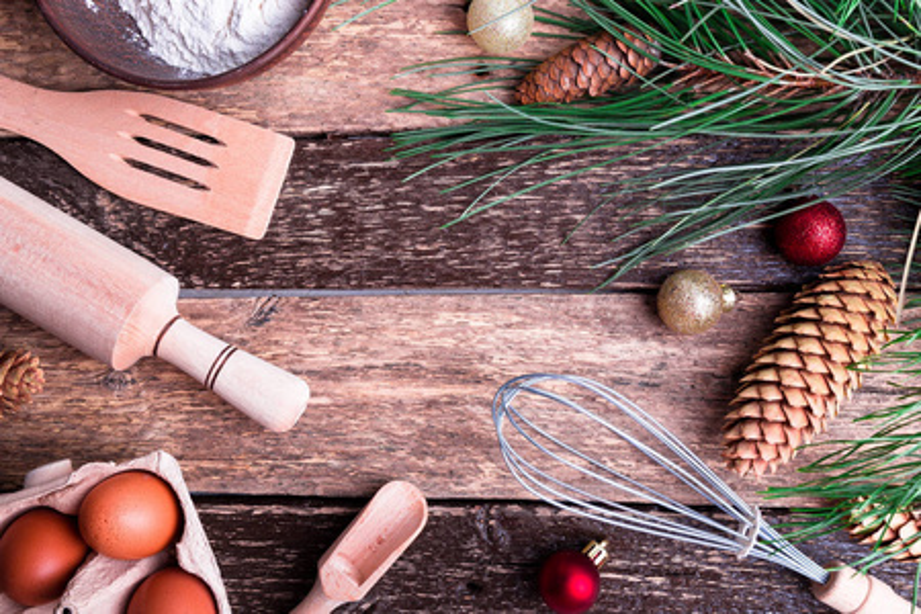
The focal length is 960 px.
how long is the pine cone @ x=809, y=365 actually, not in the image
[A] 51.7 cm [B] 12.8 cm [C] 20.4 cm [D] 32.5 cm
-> [B]
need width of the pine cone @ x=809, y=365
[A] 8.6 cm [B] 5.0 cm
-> [B]
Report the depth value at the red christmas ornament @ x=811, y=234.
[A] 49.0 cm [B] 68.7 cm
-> [A]
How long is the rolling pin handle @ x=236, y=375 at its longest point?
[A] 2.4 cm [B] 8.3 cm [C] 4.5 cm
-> [B]
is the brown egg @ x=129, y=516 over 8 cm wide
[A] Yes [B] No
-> [B]
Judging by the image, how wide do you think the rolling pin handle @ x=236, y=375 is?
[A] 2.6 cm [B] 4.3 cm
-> [A]
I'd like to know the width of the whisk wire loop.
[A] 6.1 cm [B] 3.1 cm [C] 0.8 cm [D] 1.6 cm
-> [A]
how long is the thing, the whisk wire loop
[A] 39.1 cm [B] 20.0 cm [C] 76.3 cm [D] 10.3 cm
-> [B]
